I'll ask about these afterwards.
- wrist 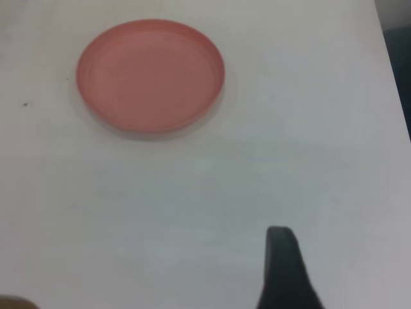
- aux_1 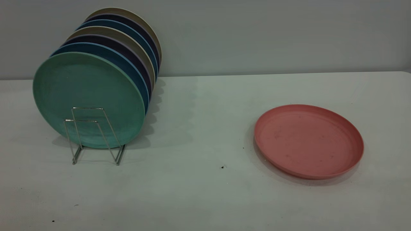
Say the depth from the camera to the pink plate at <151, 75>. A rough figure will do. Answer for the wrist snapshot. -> 56cm
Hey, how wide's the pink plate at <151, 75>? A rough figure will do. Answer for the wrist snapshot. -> 20cm
